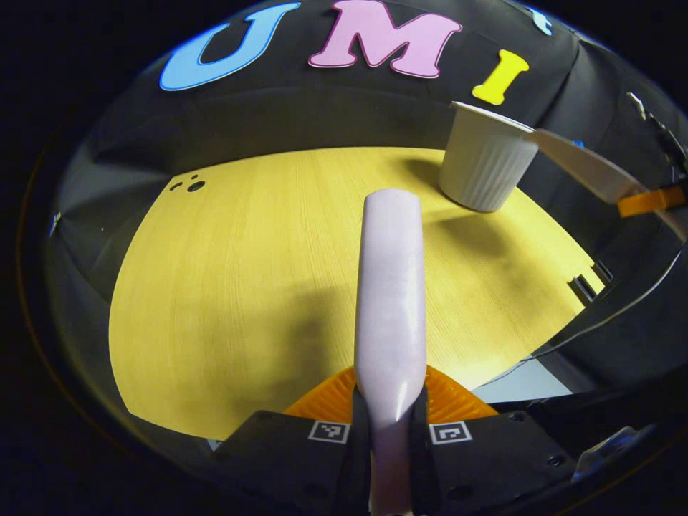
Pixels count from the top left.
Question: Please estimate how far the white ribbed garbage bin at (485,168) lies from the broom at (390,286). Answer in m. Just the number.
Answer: 0.386

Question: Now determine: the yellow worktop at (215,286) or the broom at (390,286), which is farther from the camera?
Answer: yellow worktop

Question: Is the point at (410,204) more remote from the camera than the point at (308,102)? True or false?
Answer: False

